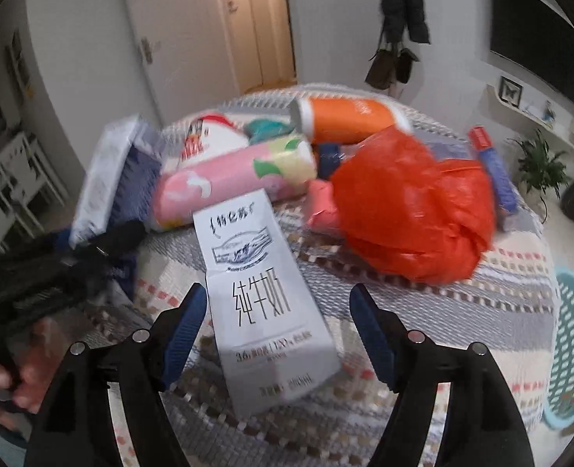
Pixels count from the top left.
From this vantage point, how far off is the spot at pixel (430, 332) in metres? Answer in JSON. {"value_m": 0.129}
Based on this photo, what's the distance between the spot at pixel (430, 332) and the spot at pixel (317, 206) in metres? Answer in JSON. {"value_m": 0.117}
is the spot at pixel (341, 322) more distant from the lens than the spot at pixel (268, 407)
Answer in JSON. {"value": true}
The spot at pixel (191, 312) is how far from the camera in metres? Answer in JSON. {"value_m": 0.089}
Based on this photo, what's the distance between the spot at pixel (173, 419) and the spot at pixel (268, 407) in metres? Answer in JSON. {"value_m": 0.064}
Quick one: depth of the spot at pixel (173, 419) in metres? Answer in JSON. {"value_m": 0.104}
